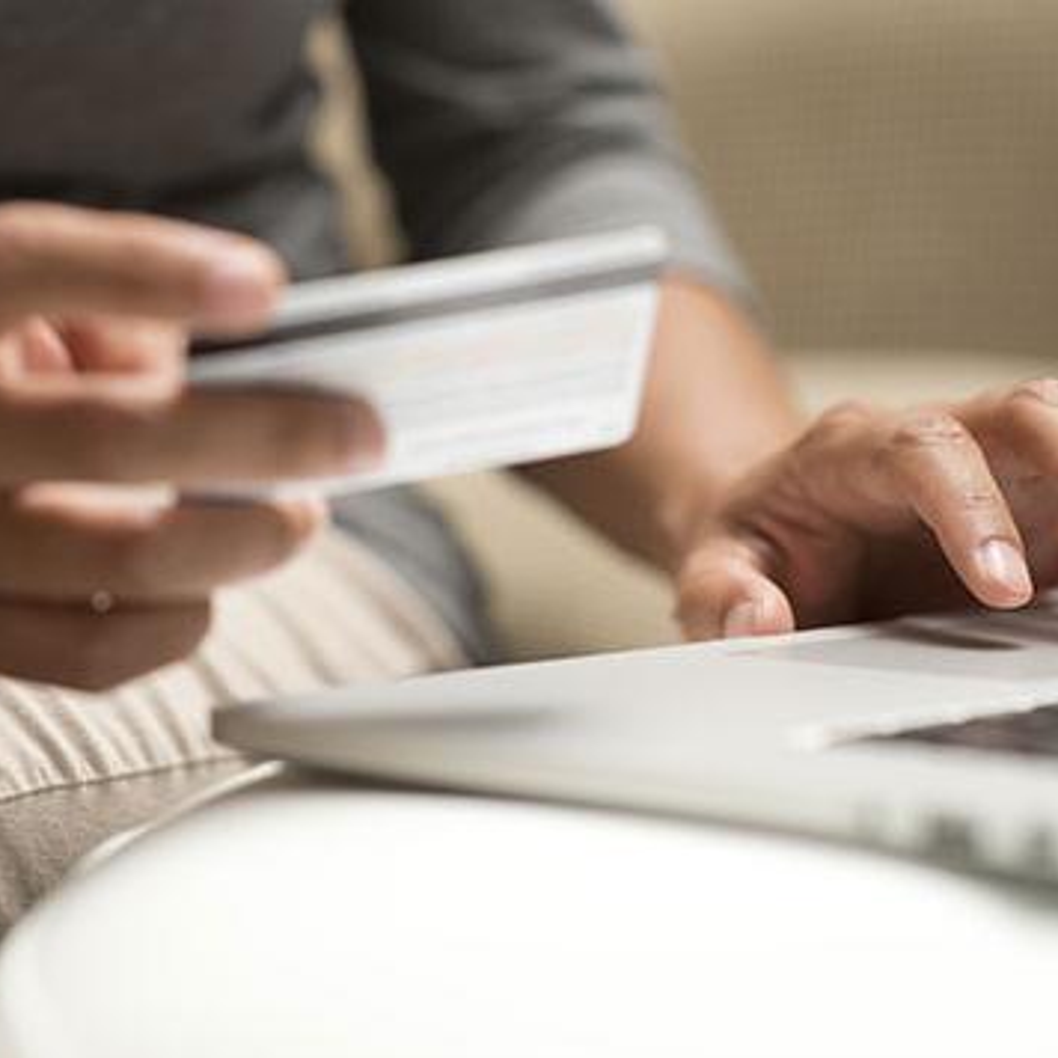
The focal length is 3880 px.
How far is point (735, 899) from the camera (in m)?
0.52
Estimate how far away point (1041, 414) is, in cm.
70.5
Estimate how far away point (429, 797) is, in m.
0.57
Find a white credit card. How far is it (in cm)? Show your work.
Position in the image: (468, 355)
Edge pixels: (194, 384), (652, 325)
Span in pixels = √((652 - 194)² + (384 - 325)²) = 462 px
True span ≈ 7.0 cm
Depth = focal length × true span / span in pixels = 3880 × 7.0 / 462 = 58.8 cm
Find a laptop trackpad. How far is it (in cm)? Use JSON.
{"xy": [1038, 640], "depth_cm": 66.6}
